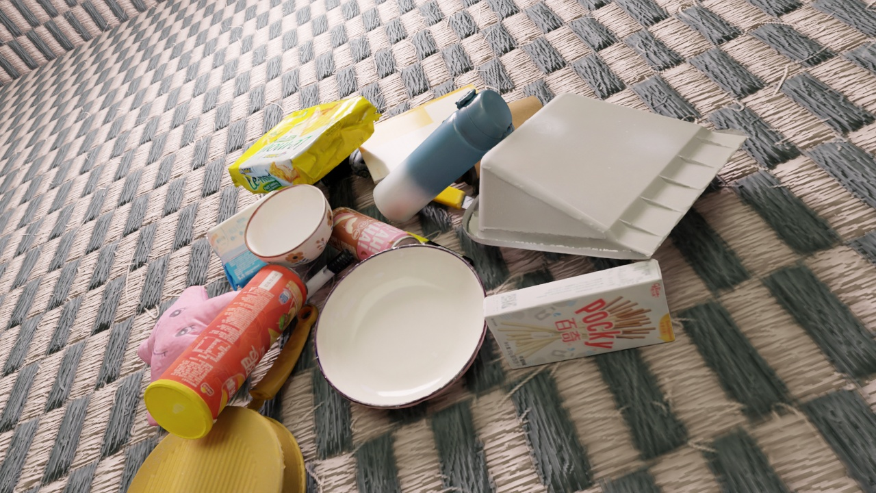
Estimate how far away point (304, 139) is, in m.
0.90
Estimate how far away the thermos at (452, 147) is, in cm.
76.5
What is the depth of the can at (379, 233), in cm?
79.7
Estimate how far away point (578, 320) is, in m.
0.56
